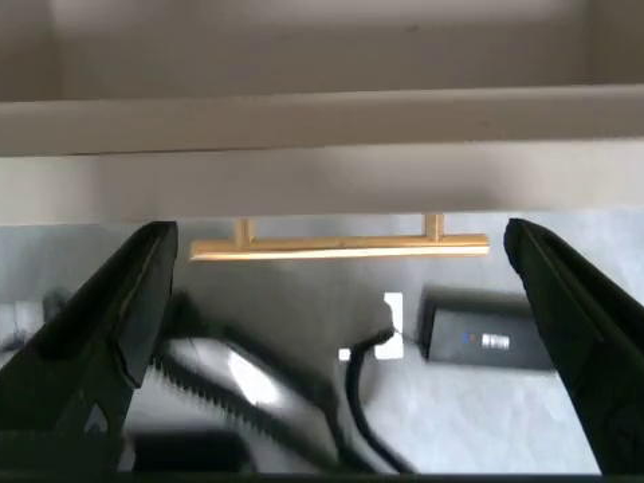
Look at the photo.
Nearer to camera: the spot at pixel (213, 376), or the spot at pixel (486, 387)? spot at pixel (213, 376)
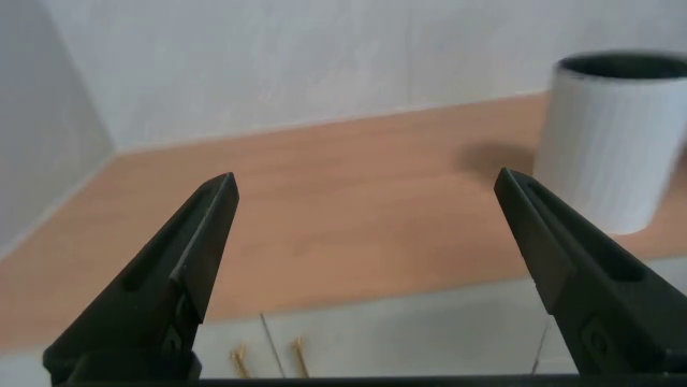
Nearer to camera: the holder located at (612, 140), or the spot at pixel (582, 36)? holder located at (612, 140)
